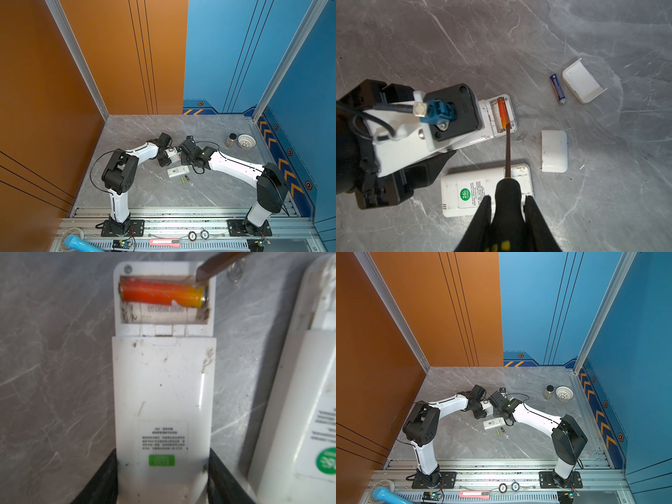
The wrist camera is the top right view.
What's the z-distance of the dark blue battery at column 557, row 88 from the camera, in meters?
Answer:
0.202
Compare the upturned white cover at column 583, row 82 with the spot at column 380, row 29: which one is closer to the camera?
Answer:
upturned white cover at column 583, row 82
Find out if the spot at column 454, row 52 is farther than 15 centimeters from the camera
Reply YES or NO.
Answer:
YES
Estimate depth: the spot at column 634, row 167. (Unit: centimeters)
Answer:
18.2
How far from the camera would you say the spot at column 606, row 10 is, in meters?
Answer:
0.211
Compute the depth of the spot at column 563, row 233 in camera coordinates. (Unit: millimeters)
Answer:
189
